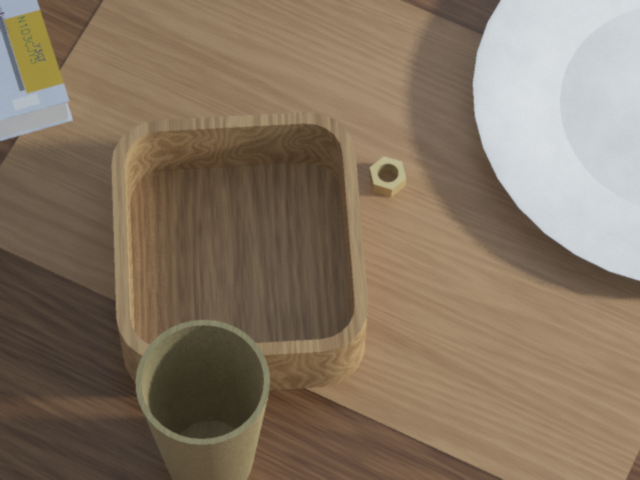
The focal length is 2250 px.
Between the nut near (x=390, y=167) and the bin near (x=243, y=239), how far is it, in feet? Leave out the unit.

0.3

Compute the depth of the bin near (x=243, y=239) in camera coordinates. Measure in feet. Leave out the unit.

4.3

Estimate the camera's range to the cup near (x=204, y=399). Measure in feet. Leave out the unit.

4.0

